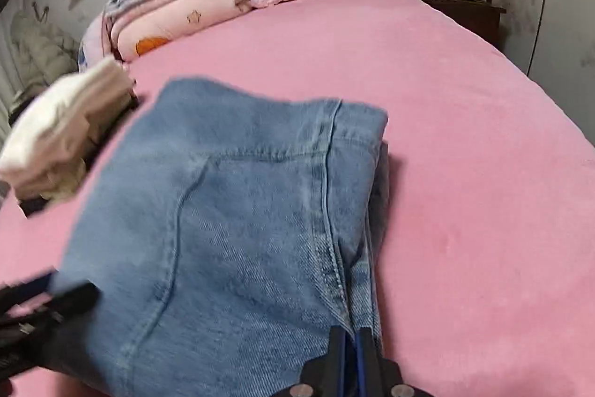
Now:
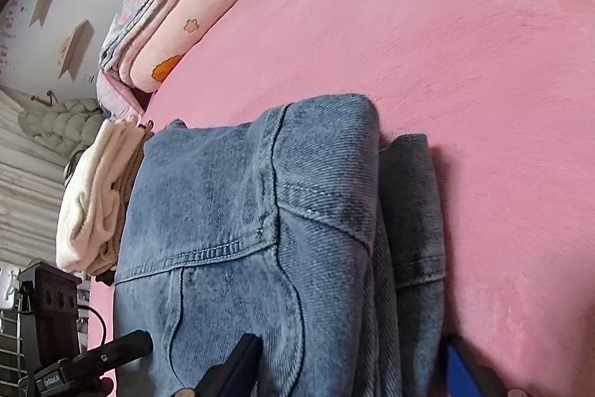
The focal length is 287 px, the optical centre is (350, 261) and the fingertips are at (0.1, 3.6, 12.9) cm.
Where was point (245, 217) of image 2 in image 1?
[301, 138]
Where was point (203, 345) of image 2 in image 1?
[221, 199]
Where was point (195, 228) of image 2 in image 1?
[231, 138]
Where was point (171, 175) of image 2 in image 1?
[212, 103]
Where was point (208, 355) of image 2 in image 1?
[226, 204]
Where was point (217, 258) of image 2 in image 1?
[255, 155]
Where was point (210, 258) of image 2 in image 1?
[245, 155]
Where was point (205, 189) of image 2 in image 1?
[252, 120]
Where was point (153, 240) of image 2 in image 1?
[177, 138]
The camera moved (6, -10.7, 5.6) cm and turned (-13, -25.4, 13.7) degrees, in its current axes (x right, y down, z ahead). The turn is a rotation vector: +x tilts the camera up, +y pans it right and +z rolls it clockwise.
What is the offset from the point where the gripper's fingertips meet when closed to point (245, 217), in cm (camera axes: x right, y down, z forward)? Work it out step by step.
Same point in image 1: (301, 138)
Lens distortion: small
Corrected for the turn = (301, 138) rotated by (13, 25.4, -13.7) degrees = (391, 53)
Parallax in y = 53 - 217 = -164 px
Pixels from centre = 53 - 261 = -208 px
Depth = (focal length * move down - pixels from centre * move ahead) / parallax = (287 * (-10.7) - (-208) * 5.6) / (-164) = (-3070.9 - (-1164.8)) / (-164) = -1906.1 / (-164) = 11.6 cm
Right of the camera: about -4.5 cm
Down from the camera: about -1.8 cm
From the fingertips = (right, down, depth) - fingertips = (-4.5, -1.8, 11.6) - (0.1, 3.6, 12.9) = (-4.6, -5.4, -1.3) cm
Between the fingers? no
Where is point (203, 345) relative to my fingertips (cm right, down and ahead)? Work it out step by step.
Same point in image 1: (221, 199)
Lens distortion: large, but it mostly cancels out here
Corrected for the turn = (221, 199) rotated by (13, 25.4, -13.7) degrees = (334, 153)
Parallax in y = 153 - 345 = -192 px
Pixels from centre = 153 - 261 = -108 px
Depth = (focal length * move down - pixels from centre * move ahead) / parallax = (287 * (-10.7) - (-108) * 5.6) / (-192) = (-3070.9 - (-604.8)) / (-192) = -2466.1 / (-192) = 12.8 cm
Right of the camera: about -7.5 cm
Down from the camera: about 4.3 cm
From the fingertips = (right, down, depth) - fingertips = (-7.5, 4.3, 12.8) - (0.1, 3.6, 12.9) = (-7.6, 0.7, -0.1) cm
Between the fingers? no
